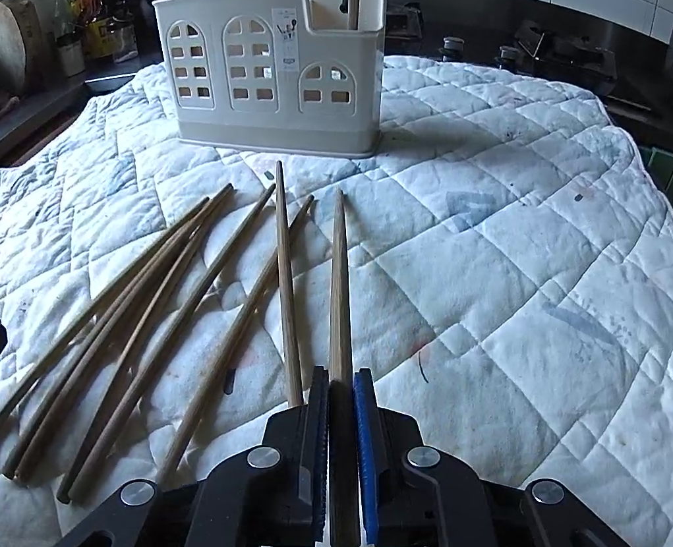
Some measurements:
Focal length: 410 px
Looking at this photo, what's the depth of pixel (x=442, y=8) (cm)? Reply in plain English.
About 90 centimeters.
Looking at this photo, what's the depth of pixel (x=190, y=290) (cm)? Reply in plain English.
About 23 centimeters.
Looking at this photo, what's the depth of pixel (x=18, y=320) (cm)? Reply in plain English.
About 21 centimeters.
